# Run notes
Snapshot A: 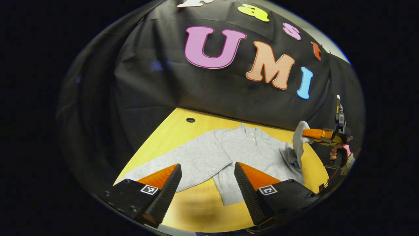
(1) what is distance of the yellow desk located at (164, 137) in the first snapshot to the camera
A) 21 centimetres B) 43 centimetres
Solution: B)
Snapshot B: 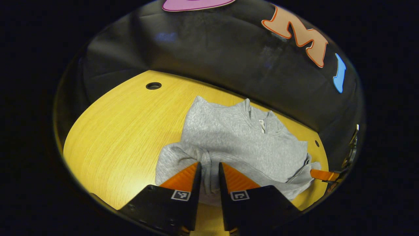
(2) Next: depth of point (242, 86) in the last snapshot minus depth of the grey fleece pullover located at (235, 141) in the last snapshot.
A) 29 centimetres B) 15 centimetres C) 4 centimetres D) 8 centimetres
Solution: B)
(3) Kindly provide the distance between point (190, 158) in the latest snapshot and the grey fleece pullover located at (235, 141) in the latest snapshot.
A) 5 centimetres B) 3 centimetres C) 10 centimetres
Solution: C)
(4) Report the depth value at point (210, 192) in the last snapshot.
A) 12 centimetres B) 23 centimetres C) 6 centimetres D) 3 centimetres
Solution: A)
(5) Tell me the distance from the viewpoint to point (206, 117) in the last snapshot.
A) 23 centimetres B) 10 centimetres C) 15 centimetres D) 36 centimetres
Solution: A)
